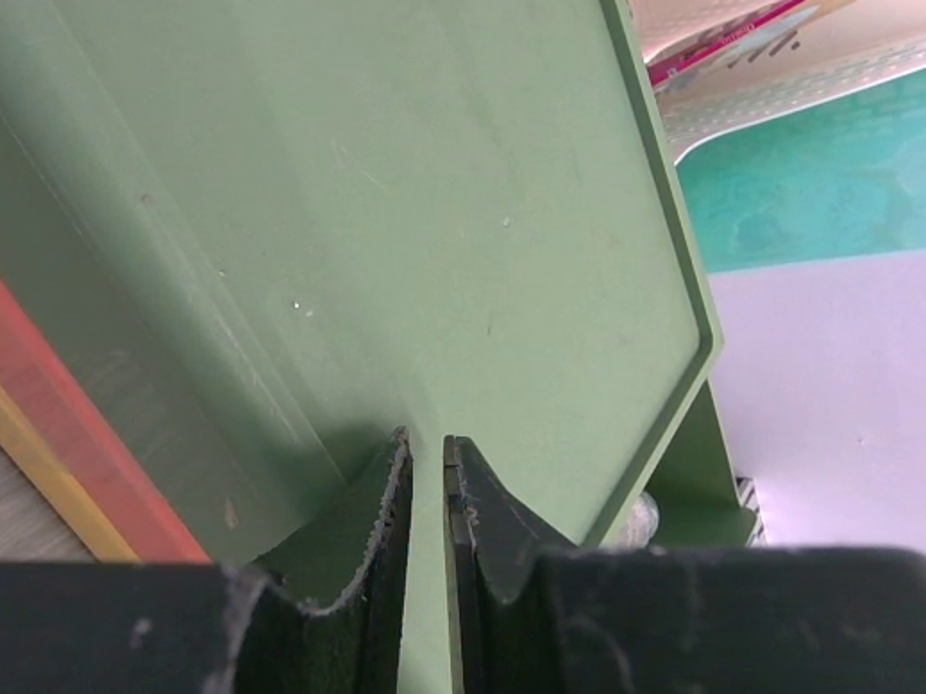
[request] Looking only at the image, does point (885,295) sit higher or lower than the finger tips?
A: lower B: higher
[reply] B: higher
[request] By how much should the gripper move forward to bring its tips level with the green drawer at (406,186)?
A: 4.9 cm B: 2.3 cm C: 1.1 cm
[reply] A: 4.9 cm
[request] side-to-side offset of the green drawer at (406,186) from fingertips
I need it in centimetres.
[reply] 0.5 cm left.
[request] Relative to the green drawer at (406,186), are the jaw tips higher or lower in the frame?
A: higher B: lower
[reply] B: lower
